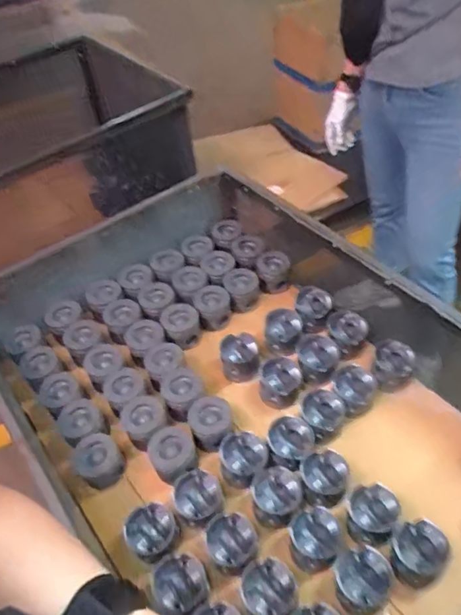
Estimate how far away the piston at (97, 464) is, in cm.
106.8
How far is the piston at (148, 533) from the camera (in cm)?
95.5
